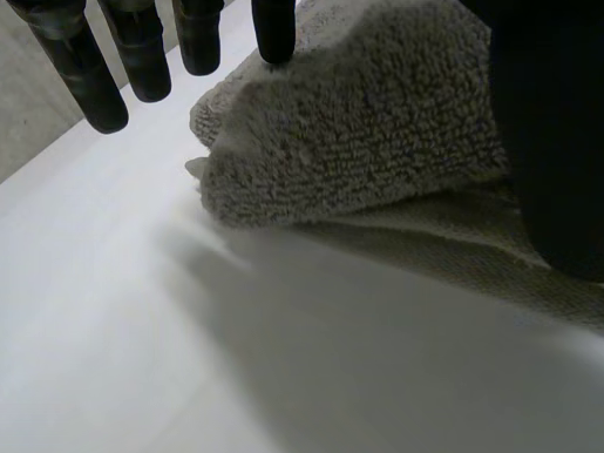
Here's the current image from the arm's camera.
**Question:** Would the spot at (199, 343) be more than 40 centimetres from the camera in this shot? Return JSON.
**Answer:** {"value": false}

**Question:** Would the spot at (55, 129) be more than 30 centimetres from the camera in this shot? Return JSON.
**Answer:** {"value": true}

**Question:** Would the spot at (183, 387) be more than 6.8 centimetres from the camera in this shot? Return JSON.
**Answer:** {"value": true}

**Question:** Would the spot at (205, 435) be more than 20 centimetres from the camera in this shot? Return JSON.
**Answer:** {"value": false}

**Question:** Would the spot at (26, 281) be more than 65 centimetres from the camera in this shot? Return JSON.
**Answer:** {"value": false}

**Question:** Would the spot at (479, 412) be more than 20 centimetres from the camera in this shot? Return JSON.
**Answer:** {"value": false}

